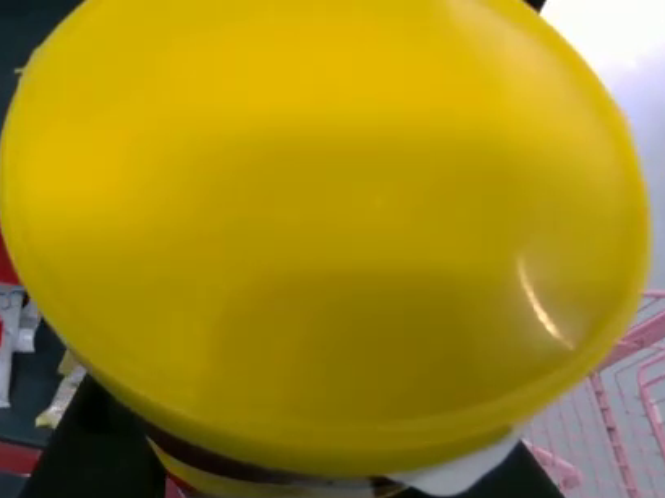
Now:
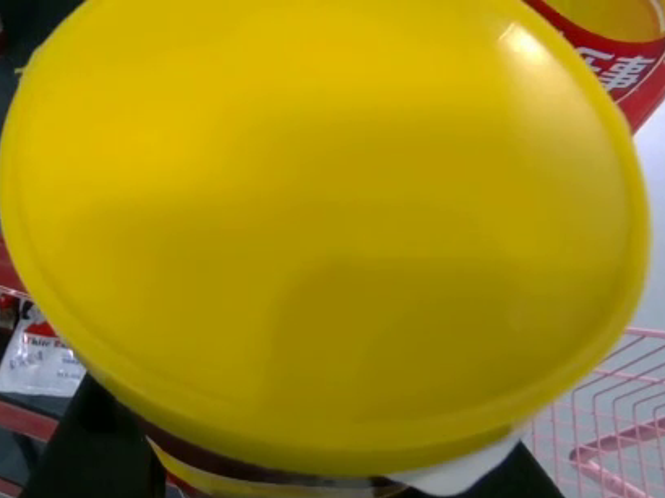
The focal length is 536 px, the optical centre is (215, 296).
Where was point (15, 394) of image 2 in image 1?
out of view
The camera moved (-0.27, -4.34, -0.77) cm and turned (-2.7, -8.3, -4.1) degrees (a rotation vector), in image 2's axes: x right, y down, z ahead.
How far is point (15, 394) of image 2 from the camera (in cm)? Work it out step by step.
In image 1: out of view, so can't triangulate
Estimated depth ≈ 69.7 cm
